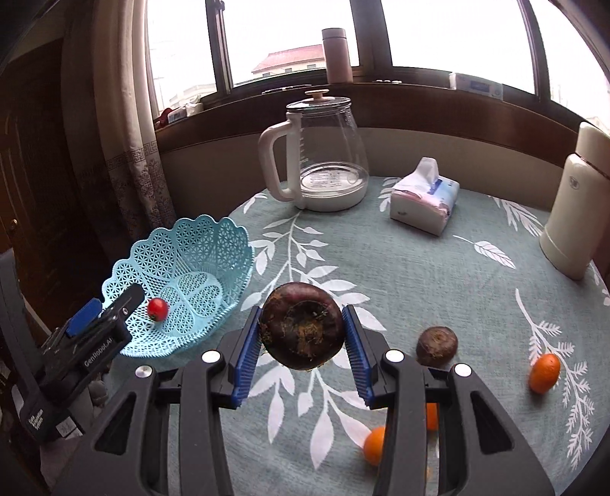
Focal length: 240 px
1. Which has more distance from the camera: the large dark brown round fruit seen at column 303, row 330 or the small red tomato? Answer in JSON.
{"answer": "small red tomato"}
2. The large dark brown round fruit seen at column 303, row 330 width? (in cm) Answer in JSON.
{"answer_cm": 4.1}
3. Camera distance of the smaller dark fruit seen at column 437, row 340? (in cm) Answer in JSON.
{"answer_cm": 17.3}
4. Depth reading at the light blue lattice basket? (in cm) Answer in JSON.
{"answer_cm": 30.9}
